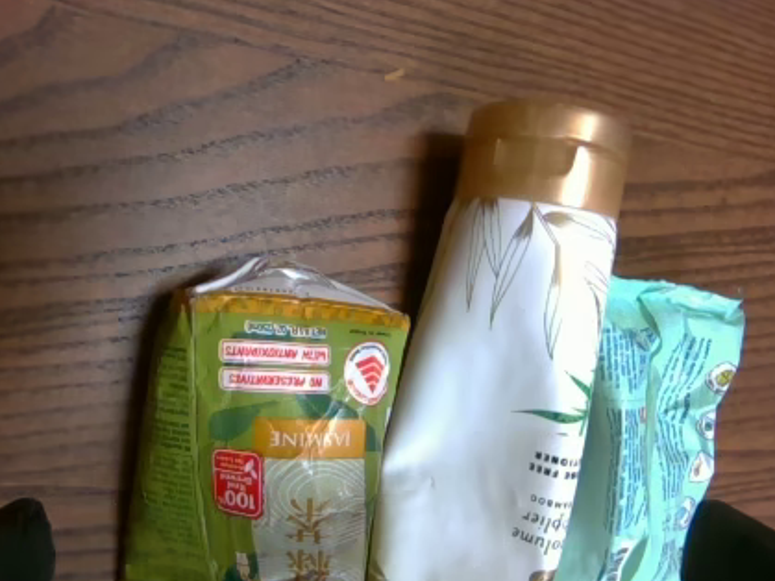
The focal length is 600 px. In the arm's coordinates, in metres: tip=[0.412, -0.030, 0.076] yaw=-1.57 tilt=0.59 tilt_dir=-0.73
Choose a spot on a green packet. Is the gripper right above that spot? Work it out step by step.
Green packet: at (674, 328)
Going straight down, the gripper lands at: (278, 470)
Offset right in the image ≈ 0.144 m
Offset up in the image ≈ 0.029 m
Image right, in the arm's axes = (cos(yaw), sin(yaw)) = (cos(-1.57), sin(-1.57)) = (0.001, -1.000)
Image up, in the arm's axes = (-sin(yaw), cos(yaw)) = (1.000, 0.001)
Move = offset right × image right + offset up × image up = 0.144 × (0.001, -1.000) + 0.029 × (1.000, 0.001) = (0.029, -0.144) m
Target = tip + move = (0.412, -0.030) + (0.029, -0.144) = (0.441, -0.174) m
Distance to move = √(0.029² + (-0.144)²) = 0.147 m
Lined up (within 0.02 m)? 0.147 ≥ 0.02, so no
